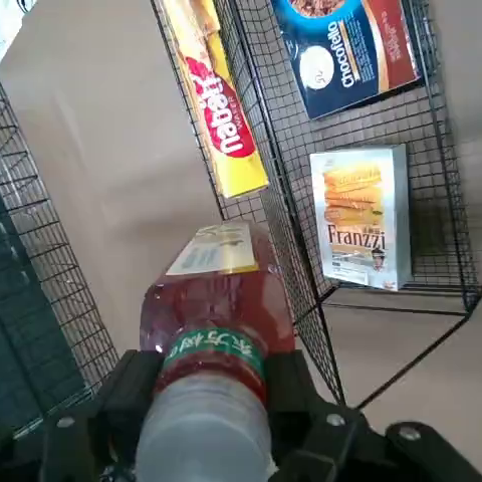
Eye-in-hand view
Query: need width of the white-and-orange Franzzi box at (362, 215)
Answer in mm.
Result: 103 mm, roughly.
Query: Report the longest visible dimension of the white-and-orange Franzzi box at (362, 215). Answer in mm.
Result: That's around 158 mm.
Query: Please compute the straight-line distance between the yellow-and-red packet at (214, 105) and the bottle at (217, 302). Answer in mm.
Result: My estimate is 180 mm.
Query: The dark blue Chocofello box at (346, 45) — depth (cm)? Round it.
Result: Roughly 36 cm.
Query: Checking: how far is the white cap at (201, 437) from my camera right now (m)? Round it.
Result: About 0.10 m.
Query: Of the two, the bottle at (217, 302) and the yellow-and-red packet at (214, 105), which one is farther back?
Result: The yellow-and-red packet is farther.
